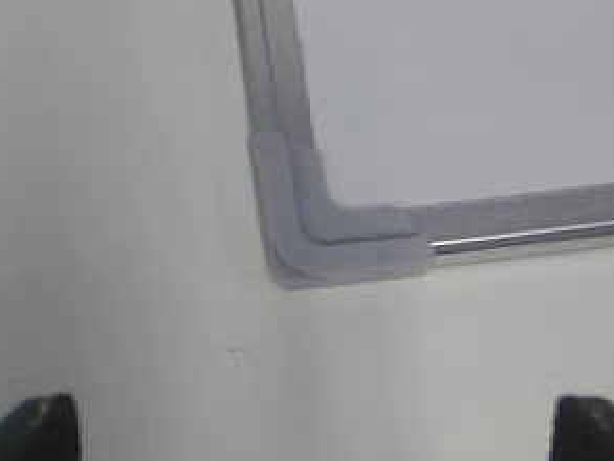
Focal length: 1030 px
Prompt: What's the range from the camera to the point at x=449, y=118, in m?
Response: 0.326m

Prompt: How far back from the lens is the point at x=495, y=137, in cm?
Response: 32.5cm

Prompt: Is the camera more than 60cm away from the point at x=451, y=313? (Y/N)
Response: N

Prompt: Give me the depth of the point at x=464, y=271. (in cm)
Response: 31.9cm

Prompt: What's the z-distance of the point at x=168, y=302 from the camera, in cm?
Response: 31.4cm

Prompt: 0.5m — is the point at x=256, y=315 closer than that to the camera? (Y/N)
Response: Y

